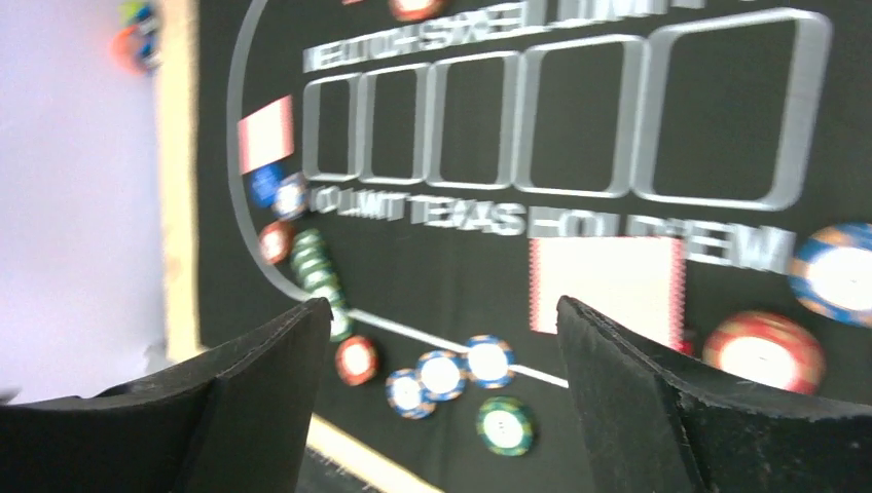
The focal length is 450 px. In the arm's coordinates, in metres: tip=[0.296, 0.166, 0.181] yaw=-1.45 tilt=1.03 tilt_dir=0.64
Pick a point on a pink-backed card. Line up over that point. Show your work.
Pink-backed card: pixel (619, 274)
Going straight down, the gripper lands at: (609, 300)
Error right in the image ~ 0.007 m
Error up in the image ~ 0.015 m
Image right, in the arm's axes = (cos(yaw), sin(yaw)) = (cos(-1.45), sin(-1.45)) = (0.121, -0.993)
Image up, in the arm's axes = (-sin(yaw), cos(yaw)) = (0.993, 0.121)
Move = error right * image right + error up * image up = 0.007 * (0.121, -0.993) + 0.015 * (0.993, 0.121) = (0.016, -0.005) m
Target = tip + move = (0.296, 0.166) + (0.016, -0.005) = (0.312, 0.161) m
Distance to move = sqrt(0.016**2 + (-0.005)**2) = 0.017 m
Lined up already (within 0.02 m)? 0.017 < 0.02, so yes
